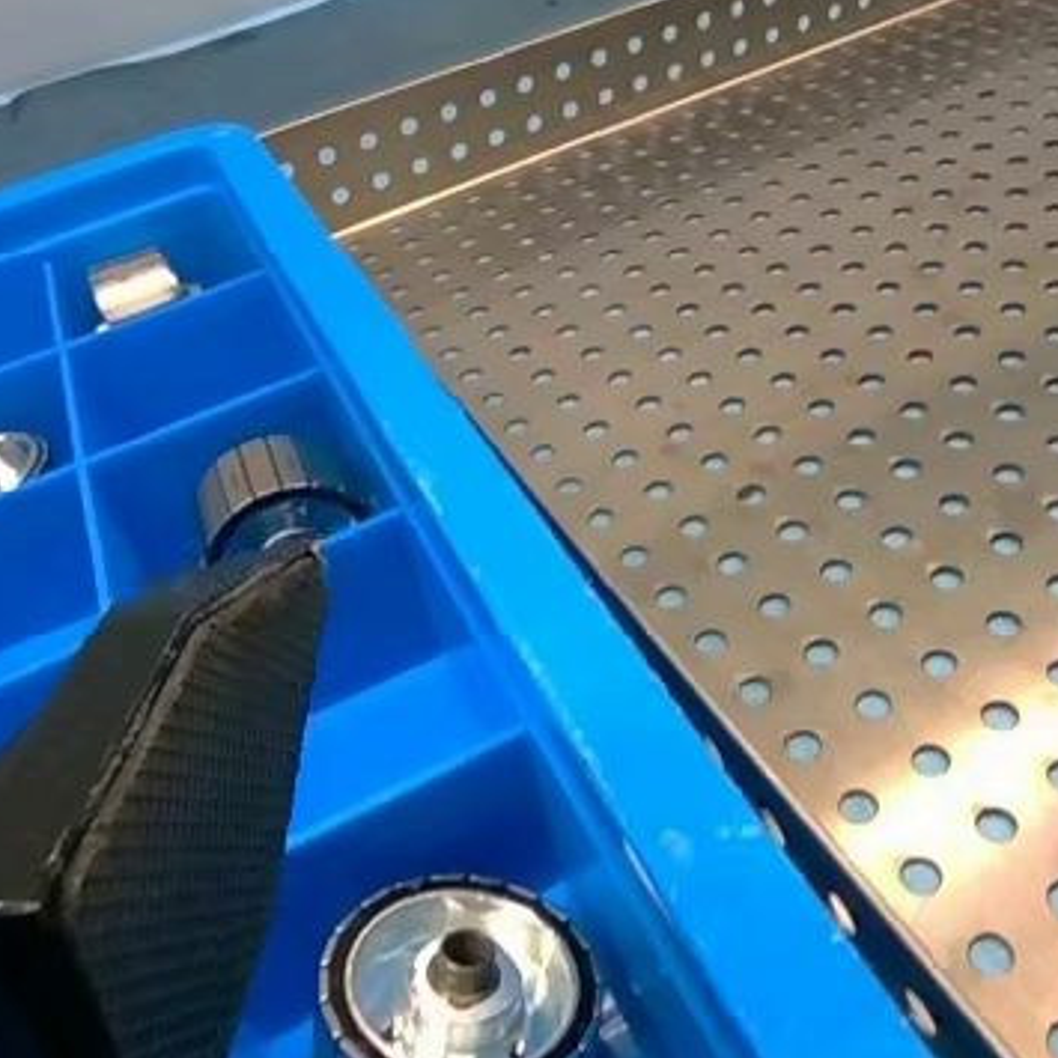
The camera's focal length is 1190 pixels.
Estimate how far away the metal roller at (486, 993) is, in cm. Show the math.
True span ≈ 3.4 cm
Opposite edges: (320, 993), (597, 993)
Apparent span = 597 - 320 = 277 px
Distance = focal length × true span / apparent span = 1190 × 3.4 / 277 = 14.6 cm
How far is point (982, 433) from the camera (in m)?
0.27
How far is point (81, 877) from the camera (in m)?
0.06
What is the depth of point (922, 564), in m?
0.24
